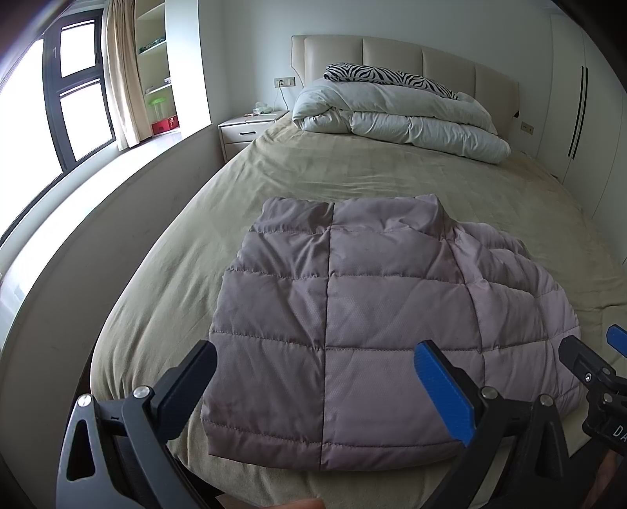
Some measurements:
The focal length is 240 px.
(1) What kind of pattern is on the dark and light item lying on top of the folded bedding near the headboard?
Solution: Black and white zebra-like stripes
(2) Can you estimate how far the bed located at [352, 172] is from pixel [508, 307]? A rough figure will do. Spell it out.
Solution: five hundred seventeen millimetres
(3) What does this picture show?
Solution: It shows gripper jaws in front of a bed in a bright bedroom, with a quilted mauve-grey item laid out on the sheet.
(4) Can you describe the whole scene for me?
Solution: A bedroom is seen through a wide-angle camera, with a large bed covered in a beige-green sheet and a quilted mauve-grey item spread out on it. Pale folded bedding sits by a cream padded headboard, with a small nightstand beside it, a window with a curtain on the left and white cabinet doors on the right. Dark gripper jaws, some with blue pads, reach in along the bottom and right edges.
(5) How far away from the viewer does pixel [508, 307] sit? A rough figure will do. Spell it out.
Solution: one hundred eighty-two millimetres
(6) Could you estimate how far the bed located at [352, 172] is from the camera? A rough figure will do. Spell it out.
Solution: five hundred ninety-five millimetres
